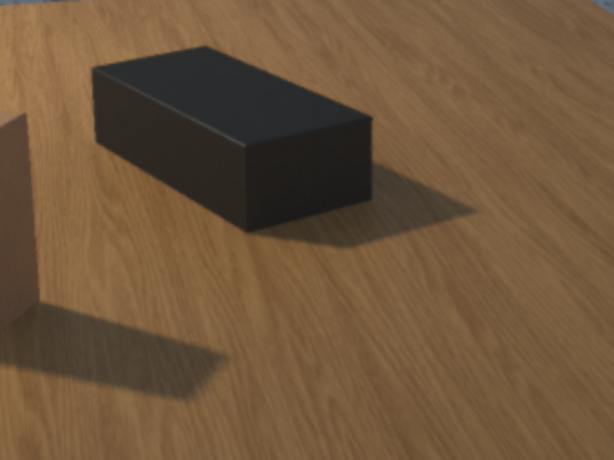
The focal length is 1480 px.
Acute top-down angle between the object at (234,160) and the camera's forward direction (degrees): 35 deg
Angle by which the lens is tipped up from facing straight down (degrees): 67 deg
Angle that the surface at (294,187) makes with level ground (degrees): 90 deg
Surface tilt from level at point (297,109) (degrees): 0 deg
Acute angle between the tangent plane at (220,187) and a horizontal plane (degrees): 90 deg
